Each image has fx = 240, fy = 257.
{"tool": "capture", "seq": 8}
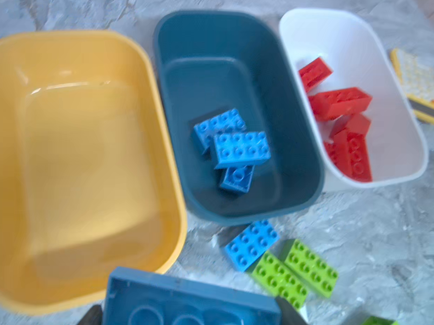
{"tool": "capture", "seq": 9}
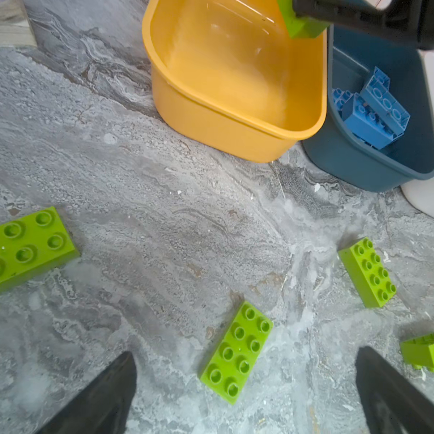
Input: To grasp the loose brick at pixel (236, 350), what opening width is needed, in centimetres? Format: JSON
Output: {"answer_cm": 3.2}
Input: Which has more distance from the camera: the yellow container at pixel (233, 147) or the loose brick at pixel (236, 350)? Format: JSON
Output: {"answer": "yellow container"}
